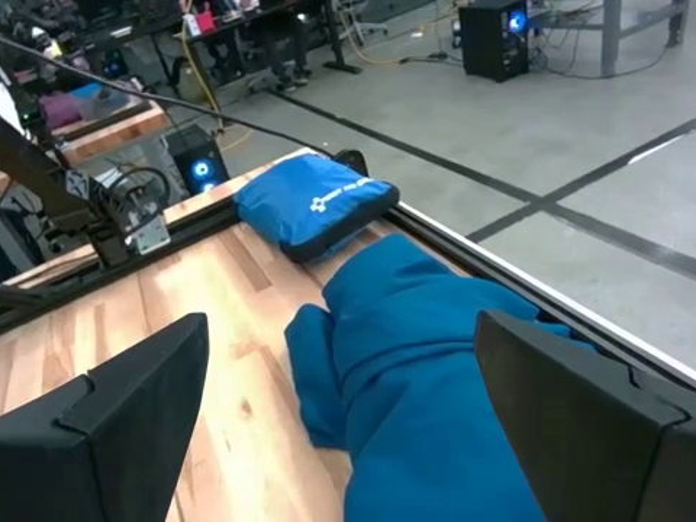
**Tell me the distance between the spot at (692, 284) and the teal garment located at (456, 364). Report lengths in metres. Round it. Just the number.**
1.6

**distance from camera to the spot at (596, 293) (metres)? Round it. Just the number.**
1.7

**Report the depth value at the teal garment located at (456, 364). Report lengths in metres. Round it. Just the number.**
0.3

